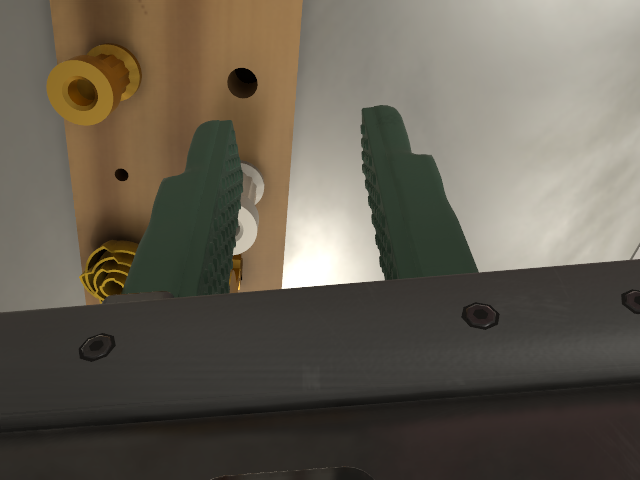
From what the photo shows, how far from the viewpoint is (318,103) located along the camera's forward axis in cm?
29.0

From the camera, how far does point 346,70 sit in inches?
11.13

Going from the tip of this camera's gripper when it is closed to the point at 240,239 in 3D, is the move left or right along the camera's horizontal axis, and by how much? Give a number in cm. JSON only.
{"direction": "left", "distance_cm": 2.7}

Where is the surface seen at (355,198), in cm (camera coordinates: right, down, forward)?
(2.0, -2.4, 31.5)

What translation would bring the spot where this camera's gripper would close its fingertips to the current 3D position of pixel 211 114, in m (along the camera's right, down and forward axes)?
(-0.044, -0.029, 0.091)

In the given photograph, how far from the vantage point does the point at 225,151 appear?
141mm

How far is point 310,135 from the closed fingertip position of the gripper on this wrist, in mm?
139

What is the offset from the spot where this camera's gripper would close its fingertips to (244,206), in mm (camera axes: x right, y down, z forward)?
(-24, 14, 60)

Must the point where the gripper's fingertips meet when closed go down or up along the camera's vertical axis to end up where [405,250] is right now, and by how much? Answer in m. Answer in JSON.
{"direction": "down", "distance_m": 0.030}

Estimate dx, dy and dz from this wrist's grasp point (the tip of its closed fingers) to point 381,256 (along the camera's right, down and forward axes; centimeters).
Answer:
(2.0, 3.2, -3.3)

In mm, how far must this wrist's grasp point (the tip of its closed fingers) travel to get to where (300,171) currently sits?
146

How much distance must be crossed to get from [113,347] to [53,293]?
0.299 meters

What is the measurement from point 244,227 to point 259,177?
4.6 centimetres

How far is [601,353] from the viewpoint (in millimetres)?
66

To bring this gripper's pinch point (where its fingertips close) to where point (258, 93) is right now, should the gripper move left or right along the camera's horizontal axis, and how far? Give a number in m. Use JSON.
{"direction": "left", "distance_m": 0.022}

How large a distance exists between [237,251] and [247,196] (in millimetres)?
26

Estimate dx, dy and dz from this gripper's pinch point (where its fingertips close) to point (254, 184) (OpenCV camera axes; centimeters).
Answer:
(-2.5, 0.2, 9.9)

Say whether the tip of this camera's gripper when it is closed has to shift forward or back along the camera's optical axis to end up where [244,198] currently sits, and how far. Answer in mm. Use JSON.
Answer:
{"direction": "forward", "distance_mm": 66}

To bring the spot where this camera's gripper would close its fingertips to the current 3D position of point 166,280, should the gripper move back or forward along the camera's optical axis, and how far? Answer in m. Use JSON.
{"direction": "back", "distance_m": 0.060}

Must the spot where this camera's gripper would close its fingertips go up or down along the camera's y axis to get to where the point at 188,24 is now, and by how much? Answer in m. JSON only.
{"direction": "up", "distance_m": 0.063}
